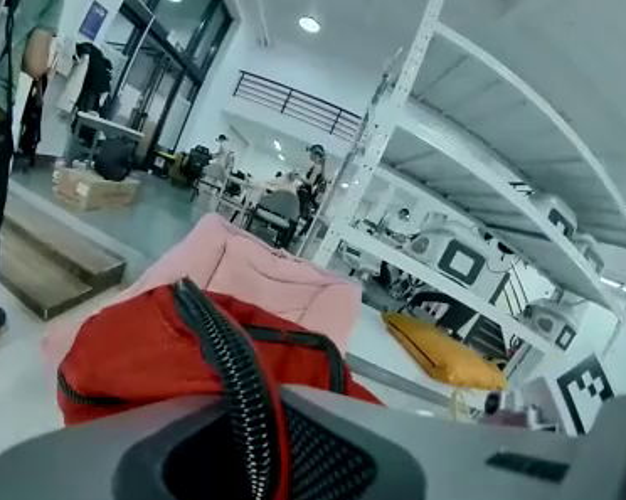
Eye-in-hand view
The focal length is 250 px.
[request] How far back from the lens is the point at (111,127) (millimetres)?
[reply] about 1830 mm
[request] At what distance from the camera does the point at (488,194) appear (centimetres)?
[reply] about 101.4 cm
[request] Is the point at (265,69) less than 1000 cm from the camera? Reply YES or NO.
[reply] YES
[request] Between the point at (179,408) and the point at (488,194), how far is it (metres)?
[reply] about 1.267 m
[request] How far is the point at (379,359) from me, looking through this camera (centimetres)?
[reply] about 97.3 cm
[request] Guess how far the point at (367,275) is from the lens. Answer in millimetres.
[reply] about 3494 mm
